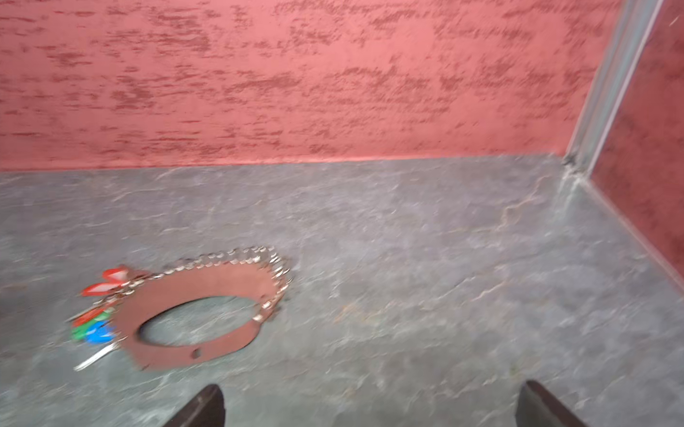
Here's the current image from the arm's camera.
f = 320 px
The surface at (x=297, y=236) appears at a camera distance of 43.2 cm.
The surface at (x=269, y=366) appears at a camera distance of 30.1 cm.
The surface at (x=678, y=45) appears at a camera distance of 38.3 cm.
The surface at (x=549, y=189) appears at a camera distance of 46.6 cm.
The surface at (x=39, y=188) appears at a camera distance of 56.2 cm.
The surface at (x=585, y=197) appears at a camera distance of 44.5 cm.
